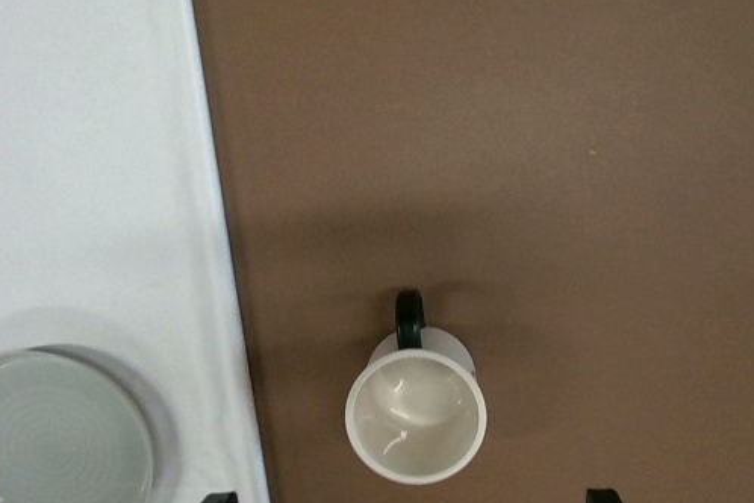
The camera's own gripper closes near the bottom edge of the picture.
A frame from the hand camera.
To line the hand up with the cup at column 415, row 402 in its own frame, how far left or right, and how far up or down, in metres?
0.016 metres to the left, then 0.070 metres down.
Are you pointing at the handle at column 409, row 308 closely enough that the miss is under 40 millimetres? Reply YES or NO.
YES.
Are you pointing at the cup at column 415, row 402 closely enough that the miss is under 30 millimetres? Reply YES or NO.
NO.
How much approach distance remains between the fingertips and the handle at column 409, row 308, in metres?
0.268 metres.
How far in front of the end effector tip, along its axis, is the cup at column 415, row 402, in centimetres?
31.0 centimetres.
